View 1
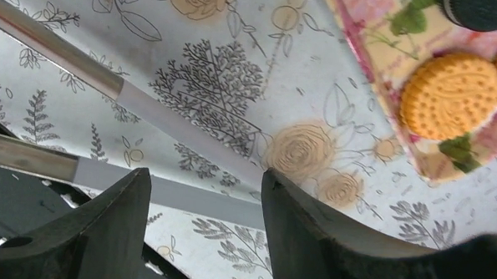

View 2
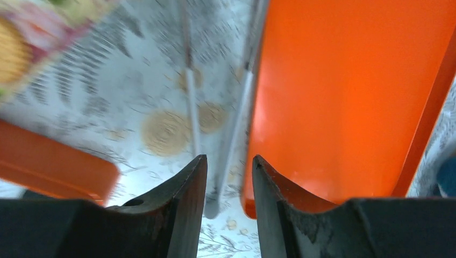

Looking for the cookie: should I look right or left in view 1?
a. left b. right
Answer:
b
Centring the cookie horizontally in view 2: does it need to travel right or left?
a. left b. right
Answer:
b
